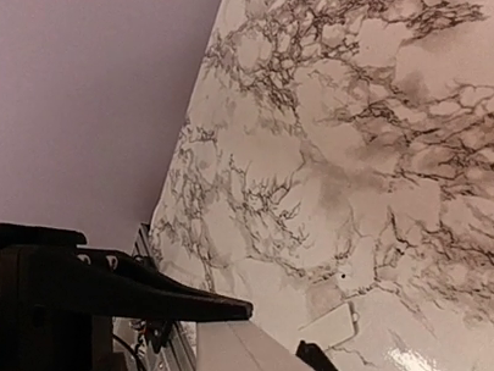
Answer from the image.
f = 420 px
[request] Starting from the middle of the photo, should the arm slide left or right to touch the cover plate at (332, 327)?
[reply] right
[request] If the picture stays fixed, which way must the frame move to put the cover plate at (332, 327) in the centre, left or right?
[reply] right
